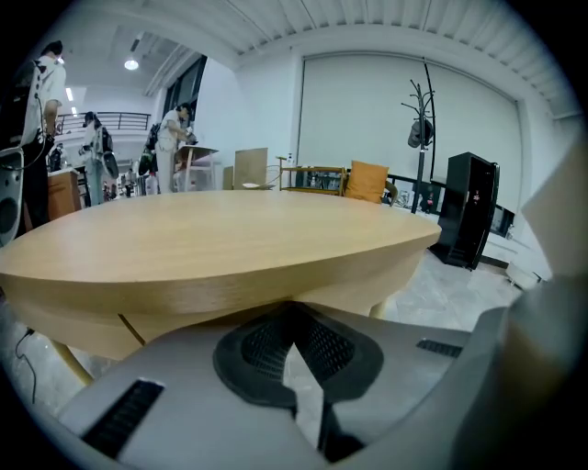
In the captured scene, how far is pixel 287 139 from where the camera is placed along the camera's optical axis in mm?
1571

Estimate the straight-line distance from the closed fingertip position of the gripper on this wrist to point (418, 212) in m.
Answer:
1.832

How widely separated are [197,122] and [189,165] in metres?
1.602

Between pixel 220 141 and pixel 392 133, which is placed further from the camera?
pixel 220 141

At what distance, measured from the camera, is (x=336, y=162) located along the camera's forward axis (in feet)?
5.236

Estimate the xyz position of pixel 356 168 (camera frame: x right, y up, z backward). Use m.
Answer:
(0.659, 0.691, -1.279)

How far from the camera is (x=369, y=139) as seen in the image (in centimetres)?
133.8

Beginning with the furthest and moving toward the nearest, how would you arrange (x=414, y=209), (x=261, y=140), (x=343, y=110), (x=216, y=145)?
1. (x=216, y=145)
2. (x=261, y=140)
3. (x=343, y=110)
4. (x=414, y=209)

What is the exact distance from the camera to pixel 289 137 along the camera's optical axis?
154.8 centimetres

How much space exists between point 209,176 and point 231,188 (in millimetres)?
479

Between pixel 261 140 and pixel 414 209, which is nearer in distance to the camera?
pixel 414 209

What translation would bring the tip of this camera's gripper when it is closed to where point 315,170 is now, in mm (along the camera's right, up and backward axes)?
(209, 678, -1140)

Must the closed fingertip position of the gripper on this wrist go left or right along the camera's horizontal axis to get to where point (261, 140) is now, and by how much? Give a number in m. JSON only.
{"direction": "left", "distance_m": 0.449}

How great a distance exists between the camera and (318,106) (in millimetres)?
1442

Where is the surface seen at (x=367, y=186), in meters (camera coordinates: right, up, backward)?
(0.727, 0.472, -1.213)

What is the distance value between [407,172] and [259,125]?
2.025 metres

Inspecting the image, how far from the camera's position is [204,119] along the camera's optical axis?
6.579ft

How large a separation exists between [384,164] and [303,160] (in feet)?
3.383

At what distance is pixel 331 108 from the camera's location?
4.558 feet

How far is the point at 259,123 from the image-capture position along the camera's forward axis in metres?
1.639

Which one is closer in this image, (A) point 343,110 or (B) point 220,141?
(A) point 343,110

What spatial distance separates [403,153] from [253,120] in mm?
2054

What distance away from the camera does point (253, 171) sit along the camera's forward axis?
6.159 feet

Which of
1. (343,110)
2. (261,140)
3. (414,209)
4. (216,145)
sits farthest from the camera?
(216,145)

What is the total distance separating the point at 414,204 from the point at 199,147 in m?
2.678

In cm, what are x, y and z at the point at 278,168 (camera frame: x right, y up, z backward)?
(-18.5, 89.2, -173.8)
